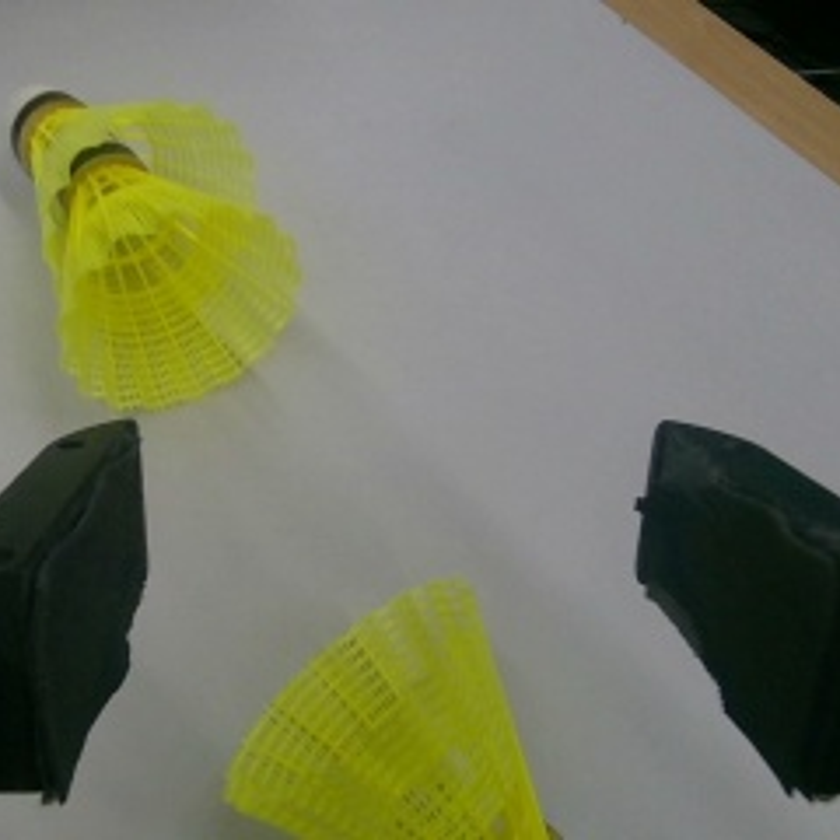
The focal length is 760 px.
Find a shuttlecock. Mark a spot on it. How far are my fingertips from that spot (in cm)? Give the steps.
Where the fingertips would meet: at (387, 478), depth ~ 11.2 cm
Shuttlecock: at (173, 260), depth ~ 22.1 cm
Ahead = object depth - fingertip depth = 22.1 - 11.2 = 10.9 cm
Right of the fingertips ~ -5.3 cm
Down from the fingertips ~ -5.5 cm
Straight-line distance = sqrt(ahead**2 + right**2 + down**2) = sqrt(10.9**2 + (-5.3)**2 + (-5.5)**2) = 13.3 cm
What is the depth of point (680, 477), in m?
0.09
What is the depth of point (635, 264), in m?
0.28
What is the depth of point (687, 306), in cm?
27.3
